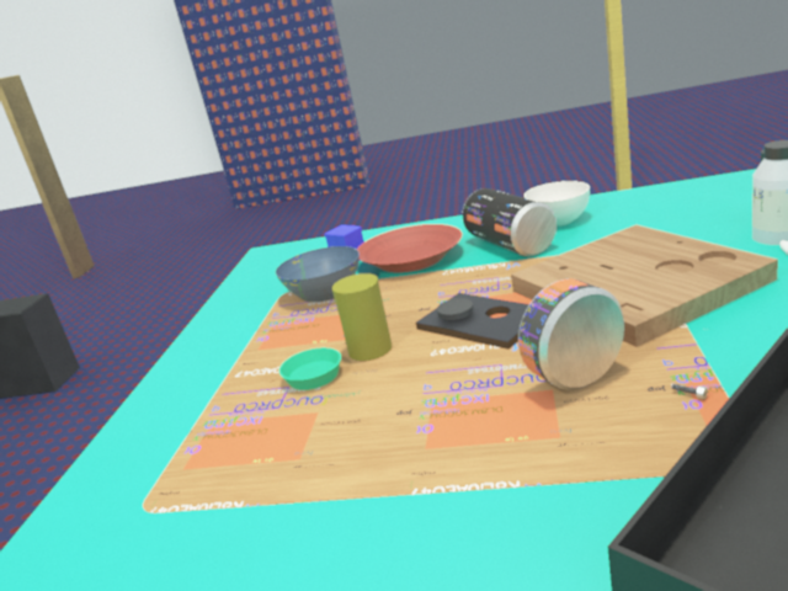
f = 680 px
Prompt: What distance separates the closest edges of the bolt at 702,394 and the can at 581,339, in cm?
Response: 4.8

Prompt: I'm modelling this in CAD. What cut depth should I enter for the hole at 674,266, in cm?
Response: 0.5

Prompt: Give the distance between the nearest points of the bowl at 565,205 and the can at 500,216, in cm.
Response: 1.8

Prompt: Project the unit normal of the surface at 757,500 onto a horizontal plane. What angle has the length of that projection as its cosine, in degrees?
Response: 90

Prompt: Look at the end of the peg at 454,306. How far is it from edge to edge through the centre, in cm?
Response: 3.8

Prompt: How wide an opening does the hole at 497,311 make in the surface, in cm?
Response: 2.5

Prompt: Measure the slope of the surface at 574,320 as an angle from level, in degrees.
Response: 90

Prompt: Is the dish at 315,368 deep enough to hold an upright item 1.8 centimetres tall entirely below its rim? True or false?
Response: false

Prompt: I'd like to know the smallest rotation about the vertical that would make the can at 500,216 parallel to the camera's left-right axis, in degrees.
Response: 65

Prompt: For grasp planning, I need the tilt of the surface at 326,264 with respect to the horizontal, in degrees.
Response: 59

